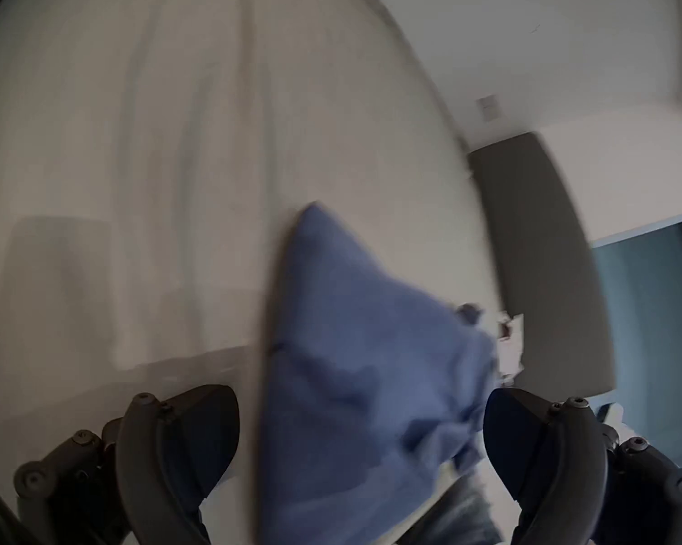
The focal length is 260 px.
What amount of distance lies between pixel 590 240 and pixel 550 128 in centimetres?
84.2

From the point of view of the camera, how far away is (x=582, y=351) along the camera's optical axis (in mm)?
688

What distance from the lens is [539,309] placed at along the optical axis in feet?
2.844

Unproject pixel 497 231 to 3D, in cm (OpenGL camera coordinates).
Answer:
(76.7, 20.1, -110.9)

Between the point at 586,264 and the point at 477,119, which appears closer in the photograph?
the point at 586,264

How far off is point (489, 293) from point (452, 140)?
0.518m

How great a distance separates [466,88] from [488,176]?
0.516m

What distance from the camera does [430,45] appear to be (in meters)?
0.861

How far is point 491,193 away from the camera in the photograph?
118.8 cm

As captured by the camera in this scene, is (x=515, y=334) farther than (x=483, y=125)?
No

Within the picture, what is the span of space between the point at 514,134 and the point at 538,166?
0.352 m

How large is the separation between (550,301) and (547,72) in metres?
1.218

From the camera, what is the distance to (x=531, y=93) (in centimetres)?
93.2

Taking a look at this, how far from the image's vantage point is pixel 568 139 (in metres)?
0.986

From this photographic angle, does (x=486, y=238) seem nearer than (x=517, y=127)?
Yes

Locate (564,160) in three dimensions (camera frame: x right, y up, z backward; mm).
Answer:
(1243, 636, -991)

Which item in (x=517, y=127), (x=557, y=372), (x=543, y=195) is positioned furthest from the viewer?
(x=517, y=127)

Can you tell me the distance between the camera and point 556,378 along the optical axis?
0.726 m

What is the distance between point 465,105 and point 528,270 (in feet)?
3.186

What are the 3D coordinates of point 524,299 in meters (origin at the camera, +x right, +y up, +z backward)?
(0.787, -0.121, -0.924)

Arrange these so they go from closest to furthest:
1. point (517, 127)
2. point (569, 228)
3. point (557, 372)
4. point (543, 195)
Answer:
point (557, 372)
point (569, 228)
point (543, 195)
point (517, 127)

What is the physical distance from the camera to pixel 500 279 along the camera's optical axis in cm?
102.6

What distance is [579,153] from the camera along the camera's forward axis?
928mm
